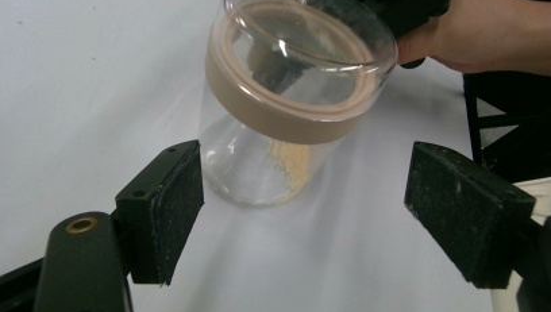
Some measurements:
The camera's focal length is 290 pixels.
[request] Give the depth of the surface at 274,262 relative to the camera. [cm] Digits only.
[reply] 16.8
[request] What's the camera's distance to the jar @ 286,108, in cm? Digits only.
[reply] 12.3
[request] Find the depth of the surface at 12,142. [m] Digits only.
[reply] 0.162
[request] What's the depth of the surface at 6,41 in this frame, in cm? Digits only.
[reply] 19.5
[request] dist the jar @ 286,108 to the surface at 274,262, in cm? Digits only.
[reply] 9.3
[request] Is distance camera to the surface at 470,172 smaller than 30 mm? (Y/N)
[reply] N.
